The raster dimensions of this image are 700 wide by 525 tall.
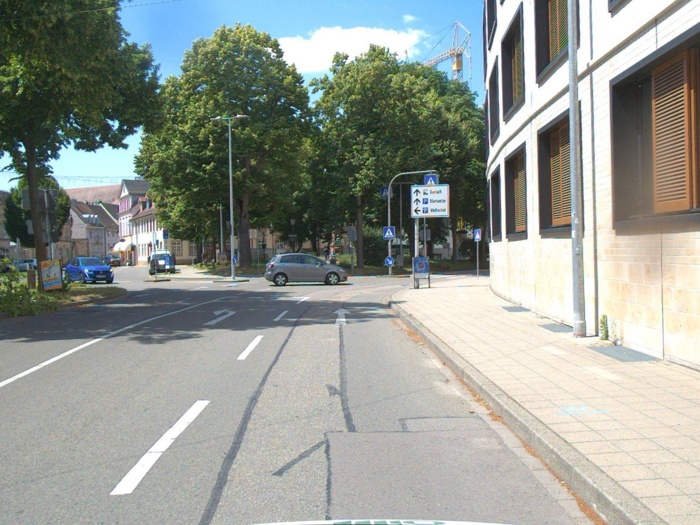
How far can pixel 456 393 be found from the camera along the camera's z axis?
7.55 meters

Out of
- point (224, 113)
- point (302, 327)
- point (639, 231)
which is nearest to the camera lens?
point (639, 231)

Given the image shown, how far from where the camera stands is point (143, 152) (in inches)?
1986

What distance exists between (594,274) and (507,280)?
27.3 ft

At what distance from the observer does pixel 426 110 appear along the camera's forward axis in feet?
162

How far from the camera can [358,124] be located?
5096 centimetres

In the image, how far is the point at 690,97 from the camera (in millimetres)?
8284

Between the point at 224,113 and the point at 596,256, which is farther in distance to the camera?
the point at 224,113

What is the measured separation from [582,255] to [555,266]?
269cm

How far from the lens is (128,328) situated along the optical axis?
14191 mm

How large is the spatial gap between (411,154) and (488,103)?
1062 inches

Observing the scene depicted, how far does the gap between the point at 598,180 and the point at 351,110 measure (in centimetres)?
3842

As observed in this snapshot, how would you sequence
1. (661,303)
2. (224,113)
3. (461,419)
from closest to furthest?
(461,419), (661,303), (224,113)

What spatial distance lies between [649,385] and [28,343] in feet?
31.4

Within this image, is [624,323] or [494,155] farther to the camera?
[494,155]

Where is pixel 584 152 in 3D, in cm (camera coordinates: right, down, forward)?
(385, -172, 1157)

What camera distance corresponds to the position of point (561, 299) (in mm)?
13393

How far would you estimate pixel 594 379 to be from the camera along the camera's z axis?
7.39m

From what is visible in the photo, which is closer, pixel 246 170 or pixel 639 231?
pixel 639 231

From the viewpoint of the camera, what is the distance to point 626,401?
6313 millimetres

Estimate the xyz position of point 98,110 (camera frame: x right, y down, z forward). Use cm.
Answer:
(-793, -457, 2227)

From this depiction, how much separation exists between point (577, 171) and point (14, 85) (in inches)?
758

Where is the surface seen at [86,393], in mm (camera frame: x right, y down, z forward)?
(-2831, 1342, 7614)
